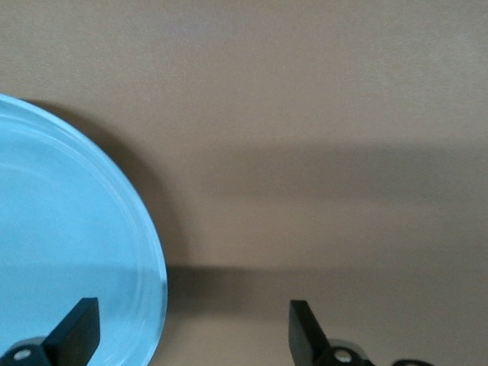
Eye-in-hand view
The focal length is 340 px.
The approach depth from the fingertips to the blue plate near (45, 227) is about 4 centimetres.
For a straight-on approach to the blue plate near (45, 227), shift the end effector 9 centimetres left and 3 centimetres up.
